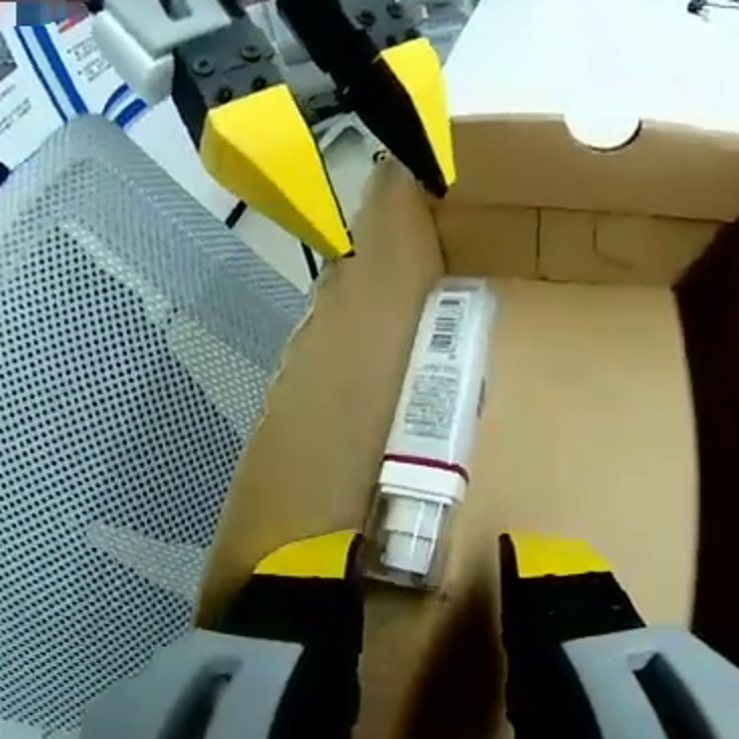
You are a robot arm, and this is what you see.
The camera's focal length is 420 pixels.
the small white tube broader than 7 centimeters nope
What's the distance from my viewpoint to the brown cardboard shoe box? 14.2 centimeters
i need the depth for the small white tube 13.0 centimeters
